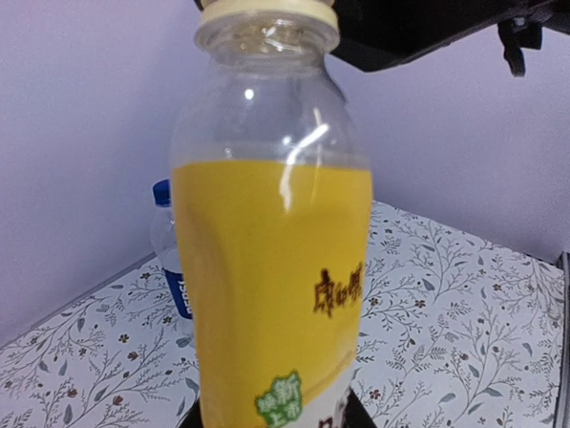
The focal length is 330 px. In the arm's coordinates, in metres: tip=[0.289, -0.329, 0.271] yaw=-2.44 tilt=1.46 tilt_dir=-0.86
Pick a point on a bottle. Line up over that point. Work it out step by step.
Bottle: at (272, 177)
Going straight down, the gripper lands at: (277, 390)
Gap right in the picture ≈ 0.001 m
Gap up in the picture ≈ -0.009 m (measured parallel to the ground, though from here the point appears above the landing spot)
Picture right, in the arm's axes = (cos(yaw), sin(yaw)) = (cos(-2.44), sin(-2.44)) = (-0.764, -0.645)
Picture up, in the arm's axes = (-sin(yaw), cos(yaw)) = (0.645, -0.764)
Move = gap right × picture right + gap up × picture up = 0.001 × (-0.764, -0.645) + (-0.009) × (0.645, -0.764) = (-0.007, 0.006) m
Target = tip + move = (0.289, -0.329) + (-0.007, 0.006) = (0.282, -0.323) m
Distance to move = √((-0.007)² + 0.006²) = 0.009 m
Lined up to begin with (within 0.02 m)? 0.009 < 0.02, so yes
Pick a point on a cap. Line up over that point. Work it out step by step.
Cap: at (161, 195)
Going straight down, the gripper lands at: (277, 390)
Gap right in the picture ≈ -0.119 m
Gap up in the picture ≈ 0.230 m
Picture right, in the arm's axes = (cos(yaw), sin(yaw)) = (cos(-2.44), sin(-2.44)) = (-0.764, -0.645)
Picture up, in the arm's axes = (-sin(yaw), cos(yaw)) = (0.645, -0.764)
Move = gap right × picture right + gap up × picture up = -0.119 × (-0.764, -0.645) + 0.230 × (0.645, -0.764) = (0.239, -0.099) m
Target = tip + move = (0.289, -0.329) + (0.239, -0.099) = (0.528, -0.428) m
Distance to move = √(0.239² + (-0.099)²) = 0.259 m
Lined up to begin with (within 0.02 m)? 0.259 ≥ 0.02, so no
